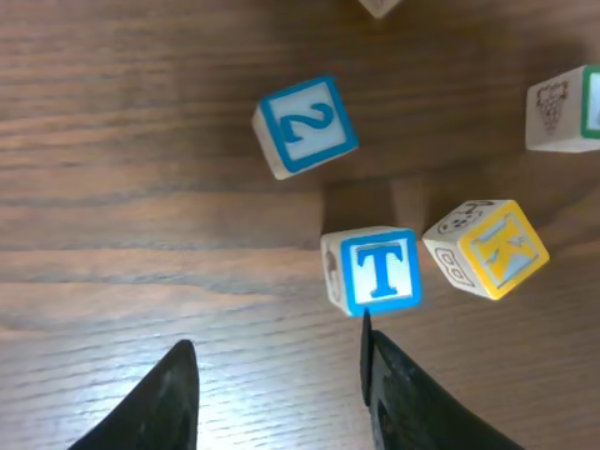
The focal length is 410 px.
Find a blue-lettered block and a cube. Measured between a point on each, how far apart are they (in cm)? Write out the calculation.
Blue-lettered block: pixel (370, 263), depth ≈ 15.3 cm
Cube: pixel (301, 123), depth ≈ 14.9 cm
Difference across the image ≈ 5.8 cm
Depth difference = 15.3 − 14.9 = 0.4 cm
Straight-line distance = √(difference across the image² + depth difference²) = √(5.8² + 0.4²) = 5.8 cm
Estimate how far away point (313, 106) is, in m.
0.150
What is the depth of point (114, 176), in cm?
17.1
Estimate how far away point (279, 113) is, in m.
0.148
